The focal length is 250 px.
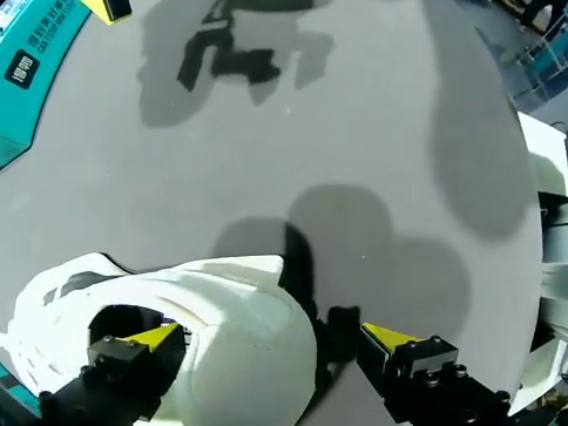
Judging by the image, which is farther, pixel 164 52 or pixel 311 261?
pixel 164 52

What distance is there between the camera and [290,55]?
0.186m

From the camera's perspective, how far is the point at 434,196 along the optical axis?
0.161 metres

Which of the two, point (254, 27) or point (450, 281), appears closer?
point (450, 281)

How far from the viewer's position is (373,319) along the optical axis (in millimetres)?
153

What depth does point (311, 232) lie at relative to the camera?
0.540 ft

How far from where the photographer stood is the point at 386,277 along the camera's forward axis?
157 millimetres

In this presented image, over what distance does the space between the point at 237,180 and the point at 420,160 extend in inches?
5.40

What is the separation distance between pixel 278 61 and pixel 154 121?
11.8cm

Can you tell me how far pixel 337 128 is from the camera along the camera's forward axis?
0.569 ft

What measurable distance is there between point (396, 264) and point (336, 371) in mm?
88

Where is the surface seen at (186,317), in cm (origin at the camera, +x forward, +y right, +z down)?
(7.1, -3.2, 3.3)

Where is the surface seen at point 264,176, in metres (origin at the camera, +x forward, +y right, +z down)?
(0.172, -0.013, -0.025)

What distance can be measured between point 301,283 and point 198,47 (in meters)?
0.234

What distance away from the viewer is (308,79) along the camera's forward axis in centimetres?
18.1

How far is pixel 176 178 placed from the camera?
177 millimetres

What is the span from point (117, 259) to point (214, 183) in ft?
0.348

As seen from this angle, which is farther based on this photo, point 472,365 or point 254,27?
point 254,27

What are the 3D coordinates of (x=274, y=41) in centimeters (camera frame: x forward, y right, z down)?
(18.9, -0.8, -15.9)

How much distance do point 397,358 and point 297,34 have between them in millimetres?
250

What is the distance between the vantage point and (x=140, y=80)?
196mm
